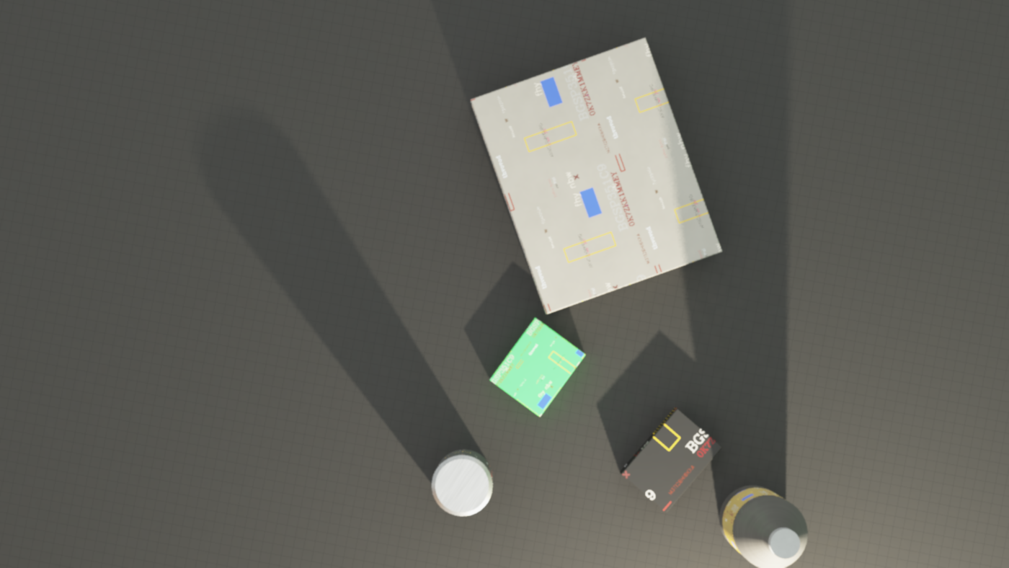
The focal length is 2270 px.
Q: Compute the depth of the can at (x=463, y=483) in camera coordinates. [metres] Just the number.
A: 2.46
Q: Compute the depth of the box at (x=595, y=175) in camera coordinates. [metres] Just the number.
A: 2.52
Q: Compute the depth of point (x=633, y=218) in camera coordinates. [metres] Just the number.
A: 2.52
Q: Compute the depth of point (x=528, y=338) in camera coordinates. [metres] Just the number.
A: 2.56
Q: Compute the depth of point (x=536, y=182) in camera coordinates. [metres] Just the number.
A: 2.52
